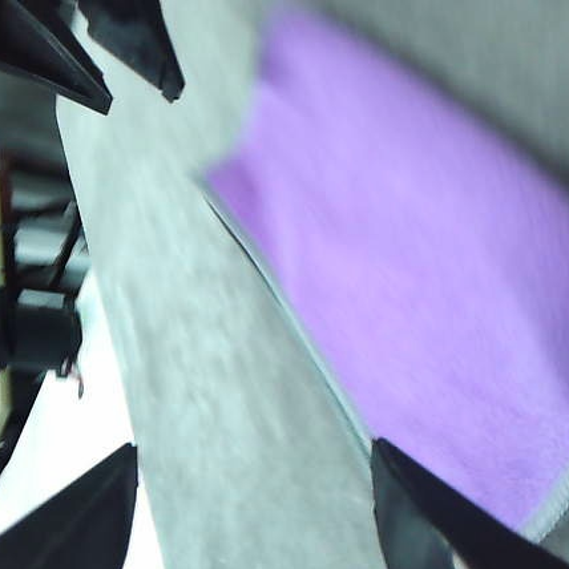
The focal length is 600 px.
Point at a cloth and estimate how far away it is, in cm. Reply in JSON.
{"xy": [487, 331], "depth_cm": 19.0}
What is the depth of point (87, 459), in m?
0.52
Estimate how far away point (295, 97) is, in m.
0.28
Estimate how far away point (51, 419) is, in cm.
62.9
